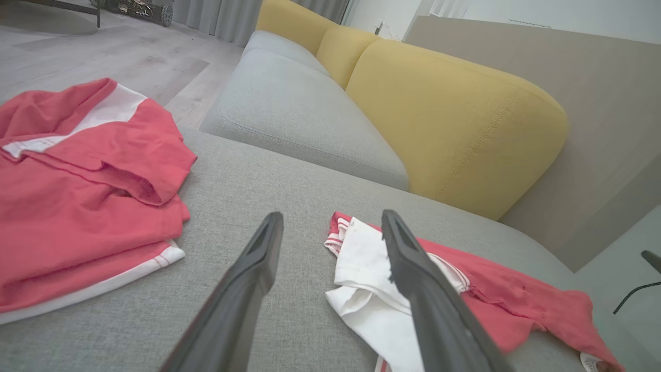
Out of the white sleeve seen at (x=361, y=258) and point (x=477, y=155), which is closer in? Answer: The white sleeve seen at (x=361, y=258).
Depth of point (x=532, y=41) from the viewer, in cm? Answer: Roughly 85.8 cm.
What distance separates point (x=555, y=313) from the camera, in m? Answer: Roughly 0.308 m.
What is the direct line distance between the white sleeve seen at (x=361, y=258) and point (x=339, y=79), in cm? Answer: Roughly 163.0 cm.
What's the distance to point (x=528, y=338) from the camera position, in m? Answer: Roughly 0.279 m.
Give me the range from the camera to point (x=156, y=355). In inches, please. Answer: Roughly 5.6 in.
